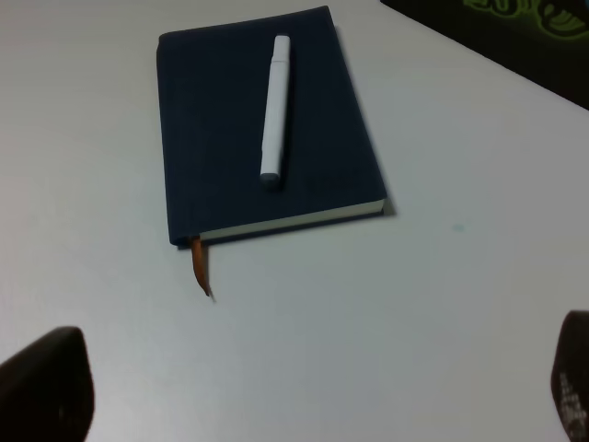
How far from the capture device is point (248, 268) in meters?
0.389

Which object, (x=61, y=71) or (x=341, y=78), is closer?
(x=341, y=78)

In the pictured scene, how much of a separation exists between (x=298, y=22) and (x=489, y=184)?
0.722ft

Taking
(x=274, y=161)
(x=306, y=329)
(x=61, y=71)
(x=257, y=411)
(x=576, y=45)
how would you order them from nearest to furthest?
(x=257, y=411)
(x=306, y=329)
(x=274, y=161)
(x=576, y=45)
(x=61, y=71)

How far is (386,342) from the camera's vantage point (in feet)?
1.173

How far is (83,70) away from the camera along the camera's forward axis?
0.500 metres

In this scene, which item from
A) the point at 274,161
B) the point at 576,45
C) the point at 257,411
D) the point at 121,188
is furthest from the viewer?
the point at 576,45

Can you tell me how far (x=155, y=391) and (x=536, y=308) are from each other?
24.8cm

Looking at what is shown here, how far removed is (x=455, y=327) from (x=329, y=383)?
0.088 metres

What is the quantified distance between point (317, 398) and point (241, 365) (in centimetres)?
5.1

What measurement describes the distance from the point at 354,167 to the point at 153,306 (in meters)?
0.172

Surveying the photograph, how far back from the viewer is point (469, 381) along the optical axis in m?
0.343

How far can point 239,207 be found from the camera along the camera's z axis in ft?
1.302

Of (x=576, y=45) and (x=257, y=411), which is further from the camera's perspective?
(x=576, y=45)

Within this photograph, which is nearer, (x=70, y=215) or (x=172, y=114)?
(x=70, y=215)

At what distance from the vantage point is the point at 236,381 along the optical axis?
13.71 inches

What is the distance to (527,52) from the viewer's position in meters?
0.481

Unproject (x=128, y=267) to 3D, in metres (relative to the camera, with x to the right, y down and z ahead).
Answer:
(-0.116, 0.035, 0.394)

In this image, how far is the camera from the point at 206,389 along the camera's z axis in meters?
0.346

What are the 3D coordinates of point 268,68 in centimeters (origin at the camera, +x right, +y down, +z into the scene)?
(-2.2, -12.5, 47.1)

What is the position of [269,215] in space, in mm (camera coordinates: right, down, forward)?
(-17, -2, 391)

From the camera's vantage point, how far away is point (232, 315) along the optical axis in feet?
1.219

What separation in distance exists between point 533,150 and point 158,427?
332 mm
